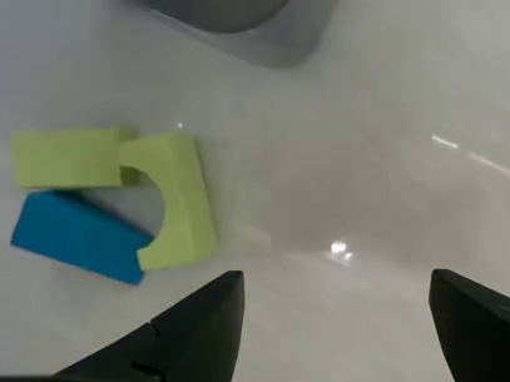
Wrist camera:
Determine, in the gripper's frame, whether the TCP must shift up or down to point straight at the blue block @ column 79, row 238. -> down
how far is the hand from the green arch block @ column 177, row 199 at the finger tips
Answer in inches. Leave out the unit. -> 4.1
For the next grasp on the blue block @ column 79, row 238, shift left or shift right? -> left
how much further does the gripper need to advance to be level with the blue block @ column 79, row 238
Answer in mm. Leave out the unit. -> 94
